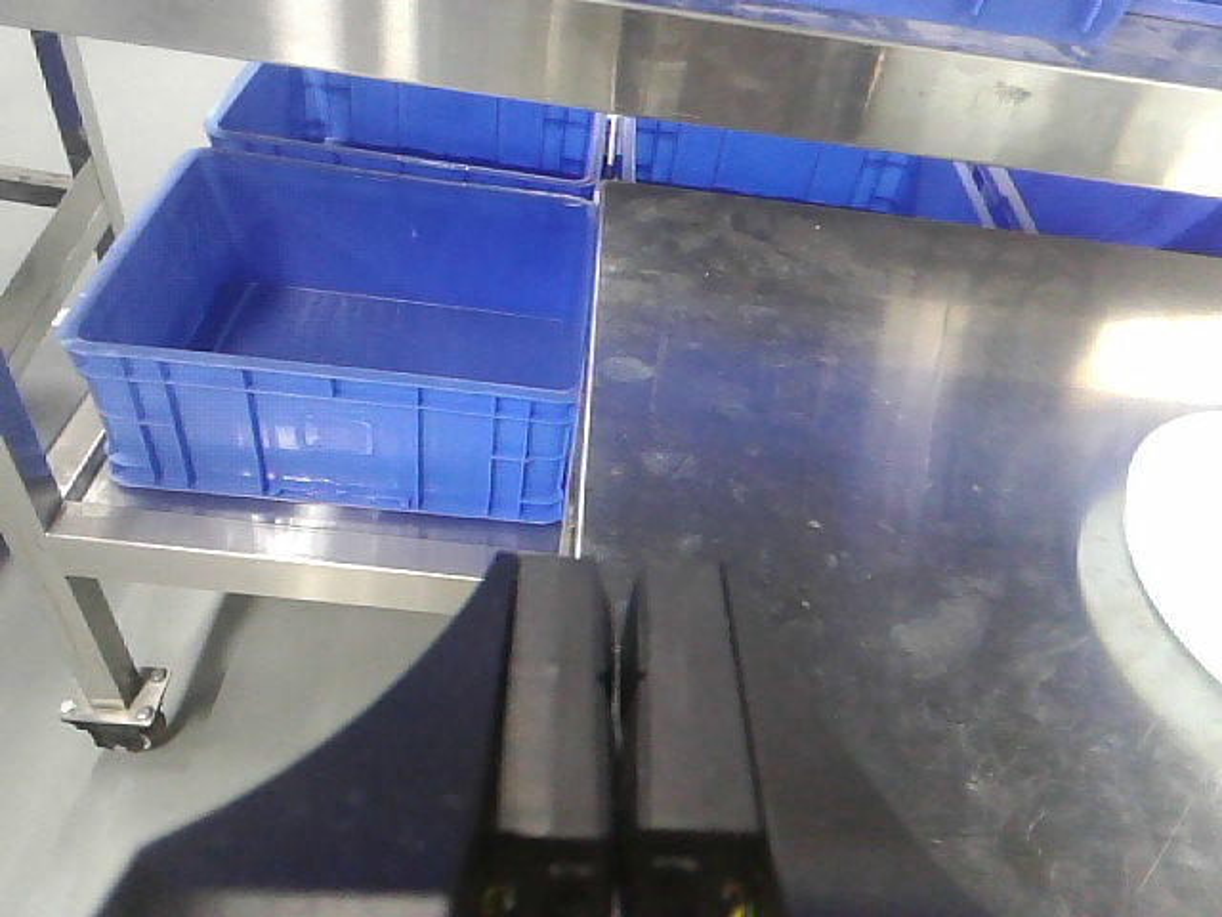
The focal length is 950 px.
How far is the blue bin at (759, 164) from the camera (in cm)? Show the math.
Real size ~ 31.6 cm
Endpoints: (635, 148), (909, 184)
Size in pixels = sqrt((909 - 635)**2 + (184 - 148)**2) = 276 px
Distance = focal length * real size / size in pixels = 950 * 31.6 / 276 = 108.8 cm
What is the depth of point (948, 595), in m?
0.361
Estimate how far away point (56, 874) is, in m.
0.981
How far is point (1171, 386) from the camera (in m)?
0.479
